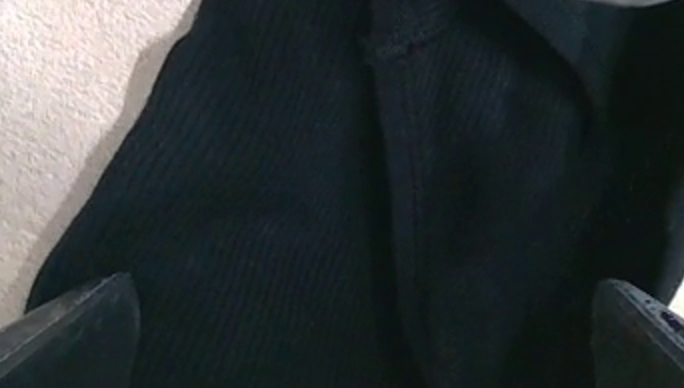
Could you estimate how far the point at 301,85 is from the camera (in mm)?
167

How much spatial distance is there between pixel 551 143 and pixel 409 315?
1.91 inches

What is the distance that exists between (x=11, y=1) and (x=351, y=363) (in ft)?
0.30

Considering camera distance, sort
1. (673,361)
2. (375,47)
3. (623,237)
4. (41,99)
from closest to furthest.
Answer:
(673,361)
(41,99)
(375,47)
(623,237)

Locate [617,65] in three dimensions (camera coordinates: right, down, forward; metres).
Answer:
(0.061, -0.029, 0.187)

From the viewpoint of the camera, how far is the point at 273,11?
0.533 ft

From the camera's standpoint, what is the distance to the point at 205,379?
165 millimetres

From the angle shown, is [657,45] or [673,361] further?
[657,45]

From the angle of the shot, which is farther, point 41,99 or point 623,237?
point 623,237

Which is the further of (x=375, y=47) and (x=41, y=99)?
(x=375, y=47)

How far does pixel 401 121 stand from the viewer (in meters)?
0.17

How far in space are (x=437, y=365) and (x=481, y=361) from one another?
0.039ft

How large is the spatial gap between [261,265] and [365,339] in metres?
0.03

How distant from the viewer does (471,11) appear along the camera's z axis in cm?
17.5

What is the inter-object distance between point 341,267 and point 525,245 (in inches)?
1.67

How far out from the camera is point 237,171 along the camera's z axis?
16.3 centimetres

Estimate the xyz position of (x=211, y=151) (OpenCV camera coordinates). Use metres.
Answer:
(-0.024, -0.008, 0.160)

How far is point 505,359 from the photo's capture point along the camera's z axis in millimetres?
187

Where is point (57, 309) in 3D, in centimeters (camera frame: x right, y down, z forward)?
(-4.1, 1.7, 12.9)

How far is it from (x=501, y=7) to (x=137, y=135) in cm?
7.8

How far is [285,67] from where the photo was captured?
16.5 cm

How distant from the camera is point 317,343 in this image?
17.3 cm

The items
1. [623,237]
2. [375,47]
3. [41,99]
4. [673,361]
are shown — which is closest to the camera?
[673,361]
